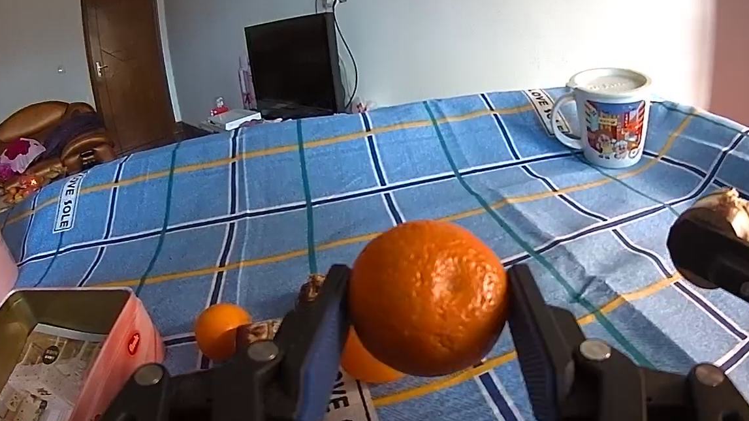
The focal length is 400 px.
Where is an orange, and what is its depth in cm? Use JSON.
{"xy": [427, 287], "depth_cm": 9.8}
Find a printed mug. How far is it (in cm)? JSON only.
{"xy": [612, 99], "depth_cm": 38.2}
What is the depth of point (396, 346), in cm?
9.5
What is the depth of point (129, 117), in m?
3.346
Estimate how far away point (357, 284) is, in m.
0.103
